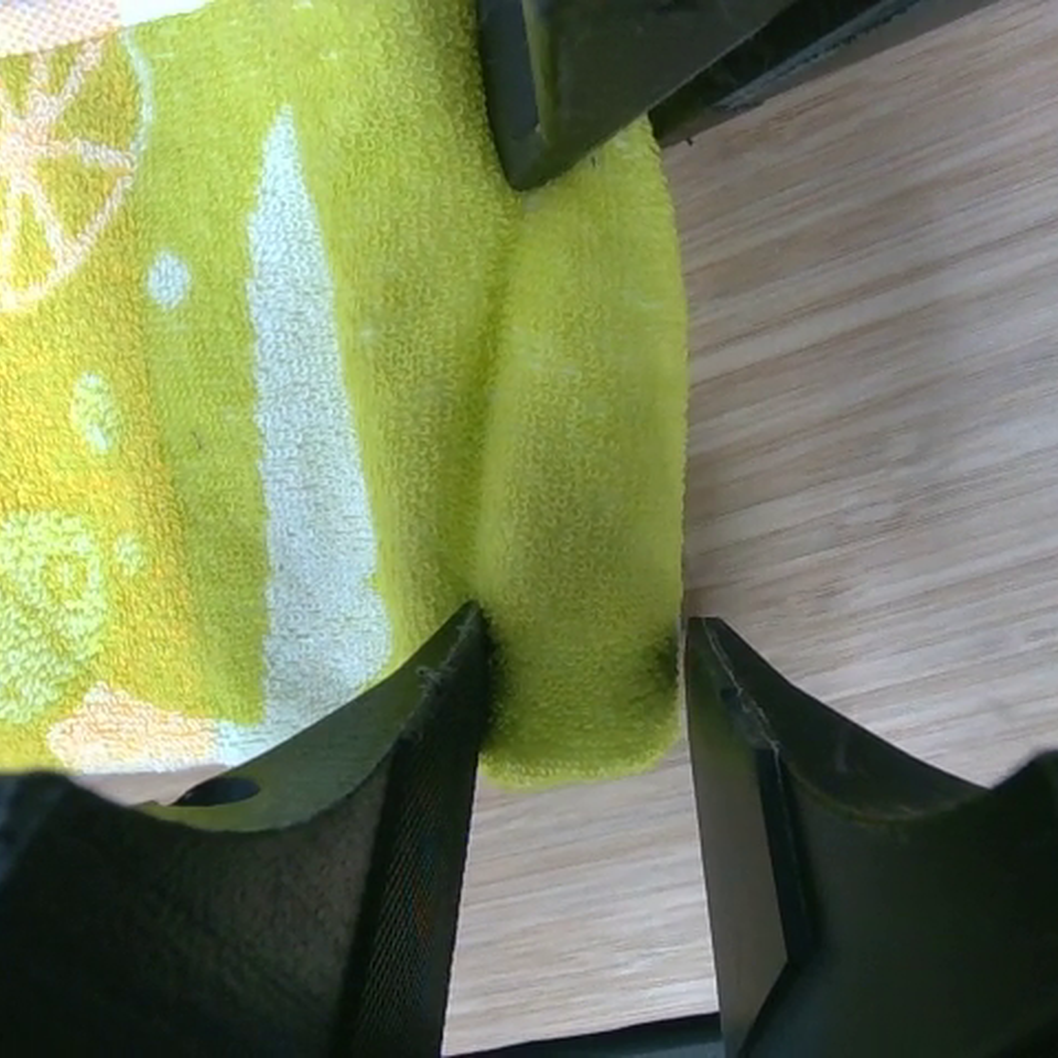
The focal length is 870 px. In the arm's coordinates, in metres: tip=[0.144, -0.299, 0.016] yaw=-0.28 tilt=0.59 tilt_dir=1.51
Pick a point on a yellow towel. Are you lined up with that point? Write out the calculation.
Yellow towel: at (270, 386)
Going straight down, the gripper lands at: (593, 639)
Error right in the picture ~ -0.057 m
Error up in the picture ~ 0.042 m
Picture right, in the arm's axes = (cos(yaw), sin(yaw)) = (cos(-0.28), sin(-0.28)) = (0.961, -0.276)
Picture up, in the arm's axes = (-sin(yaw), cos(yaw)) = (0.276, 0.961)
Move = error right * picture right + error up * picture up = -0.057 * (0.961, -0.276) + 0.042 * (0.276, 0.961) = (-0.043, 0.056) m
Goal = tip + move = (0.144, -0.299) + (-0.043, 0.056) = (0.101, -0.243) m
Distance to move = sqrt((-0.043)**2 + 0.056**2) = 0.071 m
Lined up (within 0.02 m)? 0.071 >= 0.02, so no
